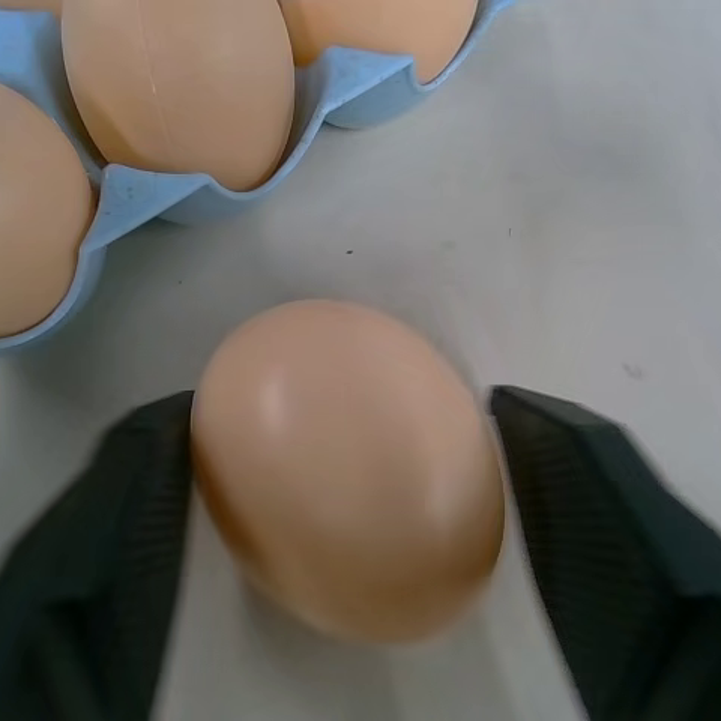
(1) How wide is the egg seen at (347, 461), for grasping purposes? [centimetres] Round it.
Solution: about 4cm
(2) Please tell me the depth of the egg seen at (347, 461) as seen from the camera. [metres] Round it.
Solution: about 0.08m
